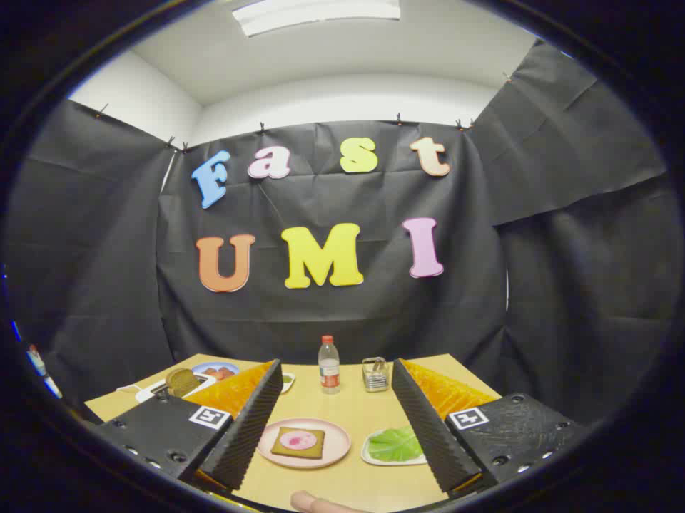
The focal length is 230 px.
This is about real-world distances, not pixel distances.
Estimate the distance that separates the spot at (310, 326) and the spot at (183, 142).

Roughly 160.1 cm in a straight line.

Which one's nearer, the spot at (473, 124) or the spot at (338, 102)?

The spot at (473, 124) is closer to the camera.

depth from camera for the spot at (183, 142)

Roughly 109.3 cm.

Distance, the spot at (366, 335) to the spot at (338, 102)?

Best guess: 155.6 cm.

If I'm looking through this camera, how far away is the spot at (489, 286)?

It's about 92.9 cm away.

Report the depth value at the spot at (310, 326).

Estimated at 99.4 cm.

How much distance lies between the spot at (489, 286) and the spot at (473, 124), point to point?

It's about 105.3 cm.

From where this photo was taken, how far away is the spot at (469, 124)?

Maybe 105.6 cm.

